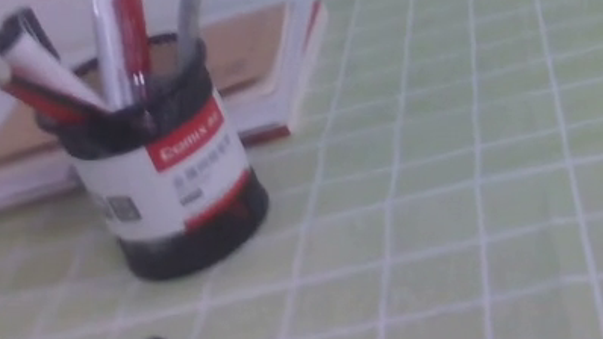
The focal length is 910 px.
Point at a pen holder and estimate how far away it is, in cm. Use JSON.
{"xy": [161, 165], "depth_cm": 44.9}
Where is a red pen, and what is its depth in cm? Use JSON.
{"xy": [128, 2], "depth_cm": 49.6}
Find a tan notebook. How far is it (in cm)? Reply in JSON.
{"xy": [246, 41], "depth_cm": 64.9}
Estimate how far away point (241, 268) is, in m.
0.460
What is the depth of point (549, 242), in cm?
40.6
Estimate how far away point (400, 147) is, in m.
0.513
